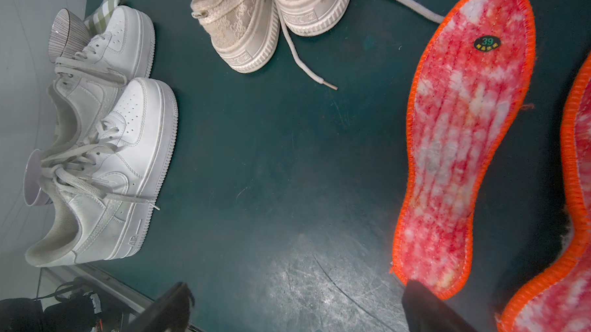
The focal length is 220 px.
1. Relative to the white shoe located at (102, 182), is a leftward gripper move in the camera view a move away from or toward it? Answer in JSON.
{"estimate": "toward"}
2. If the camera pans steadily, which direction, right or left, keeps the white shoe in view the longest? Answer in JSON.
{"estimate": "left"}
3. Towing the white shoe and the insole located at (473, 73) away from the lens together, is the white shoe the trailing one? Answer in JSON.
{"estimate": "no"}
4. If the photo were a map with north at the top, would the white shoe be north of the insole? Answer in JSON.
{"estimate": "no"}
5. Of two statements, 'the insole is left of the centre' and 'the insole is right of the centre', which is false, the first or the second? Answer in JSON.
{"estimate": "the first"}
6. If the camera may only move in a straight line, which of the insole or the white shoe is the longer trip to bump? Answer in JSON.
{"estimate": "the white shoe"}
